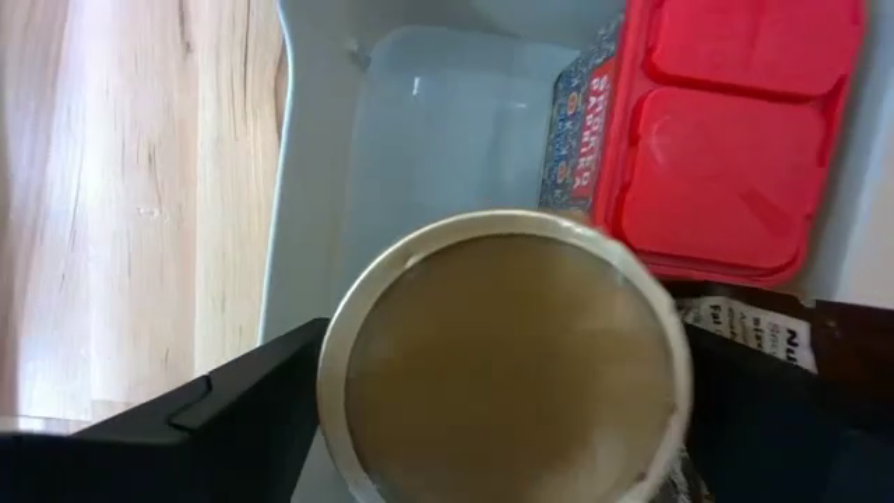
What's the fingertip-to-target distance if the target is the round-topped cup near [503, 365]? about 3.1 cm
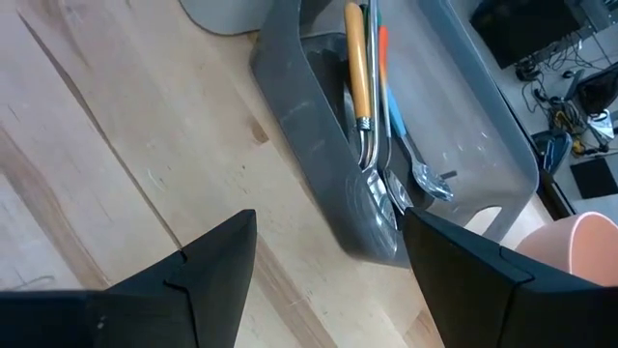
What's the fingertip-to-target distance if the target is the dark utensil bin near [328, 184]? about 9.5 cm
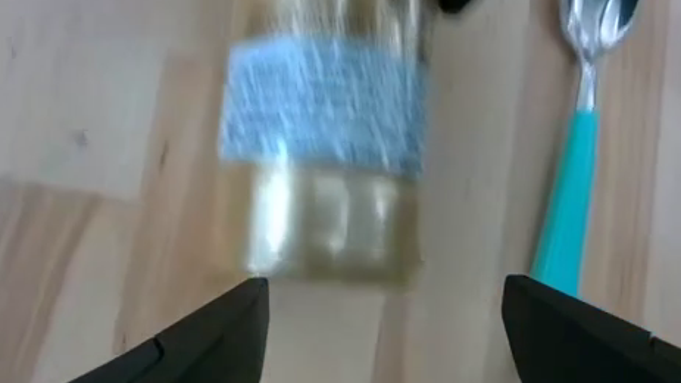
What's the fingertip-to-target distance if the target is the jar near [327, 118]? about 4.3 cm
